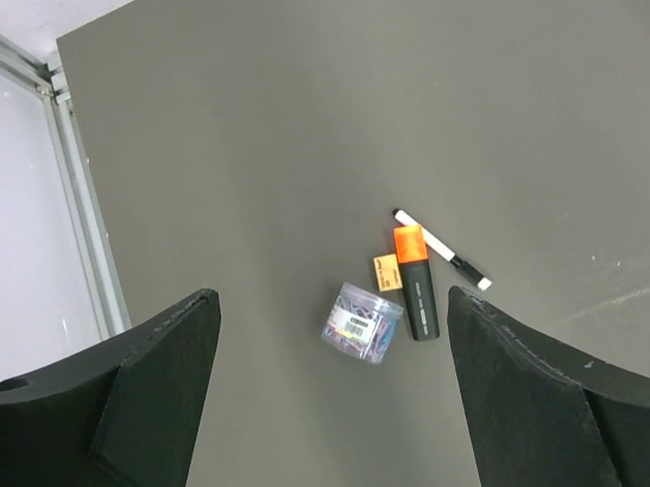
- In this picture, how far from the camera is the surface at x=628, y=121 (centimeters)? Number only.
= 42.6
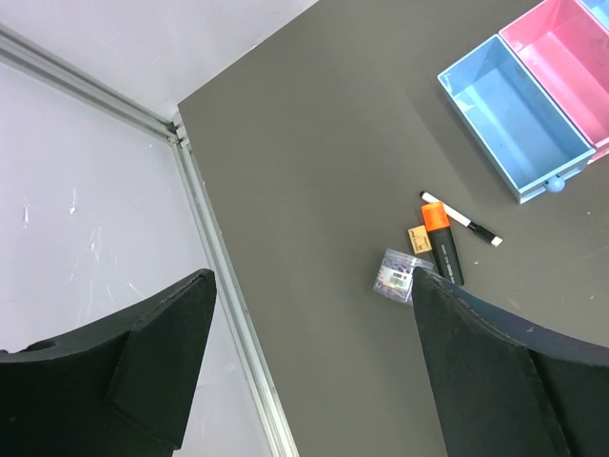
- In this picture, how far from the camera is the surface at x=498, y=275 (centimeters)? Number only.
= 43.6
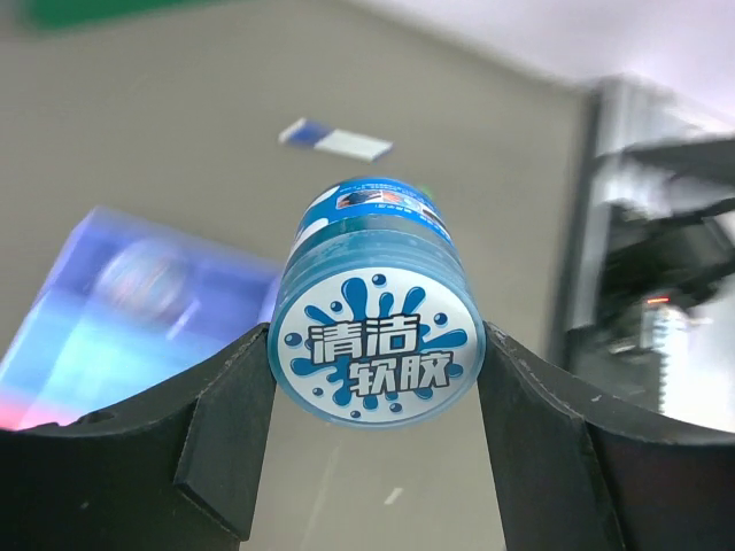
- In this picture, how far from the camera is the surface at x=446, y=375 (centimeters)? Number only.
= 13.4
